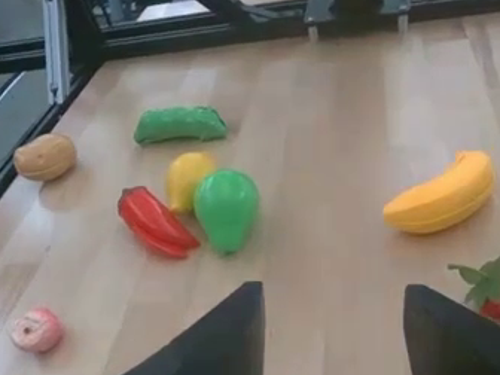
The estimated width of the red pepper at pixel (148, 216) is 3.1 centimeters.
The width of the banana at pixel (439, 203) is 3.4 centimeters.
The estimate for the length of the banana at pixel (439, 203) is 8.2 centimeters.
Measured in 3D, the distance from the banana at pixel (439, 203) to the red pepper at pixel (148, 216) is 21.8 centimeters.
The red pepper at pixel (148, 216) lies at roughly 37.6 centimeters from the camera.
